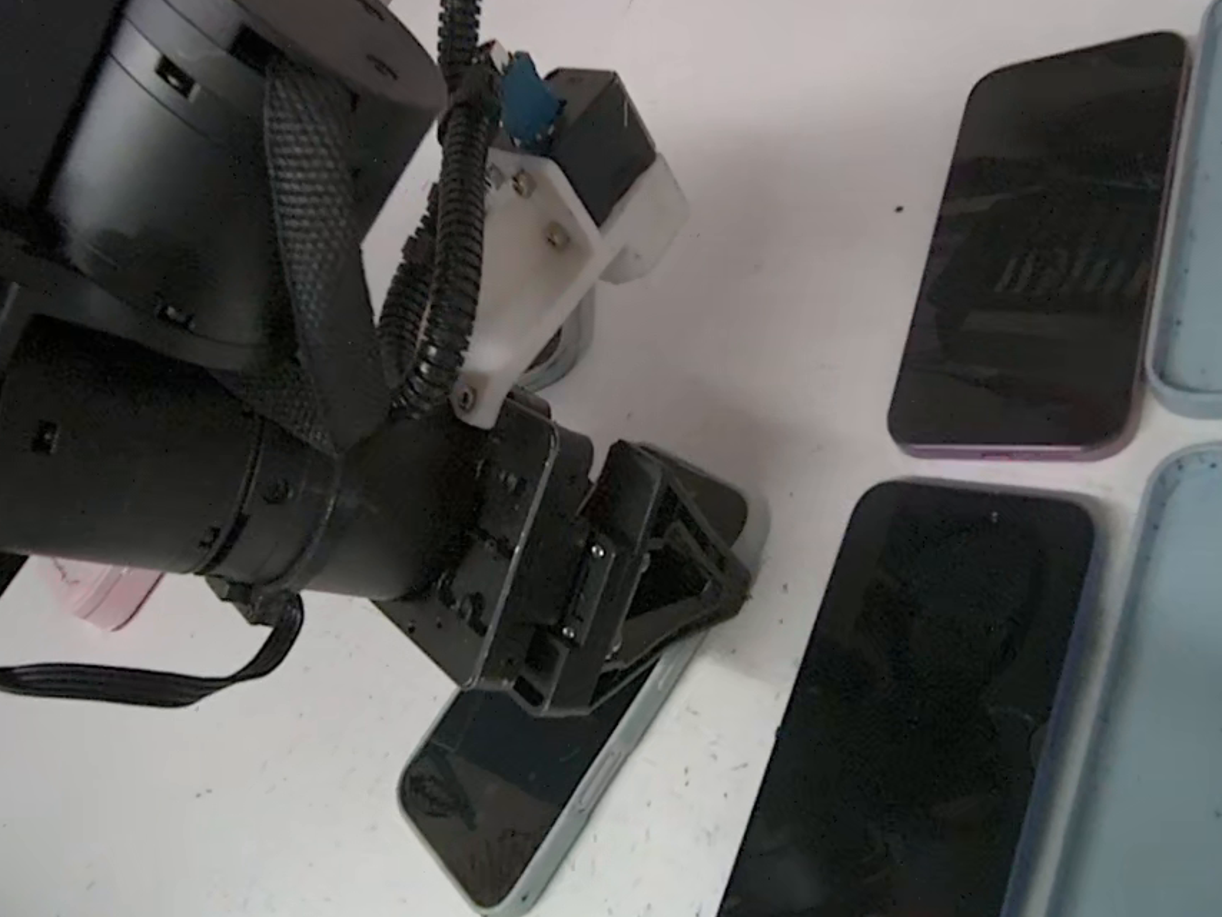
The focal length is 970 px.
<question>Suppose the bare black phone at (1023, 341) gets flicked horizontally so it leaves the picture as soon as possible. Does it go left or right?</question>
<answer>right</answer>
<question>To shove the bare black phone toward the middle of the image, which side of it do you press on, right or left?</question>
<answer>right</answer>
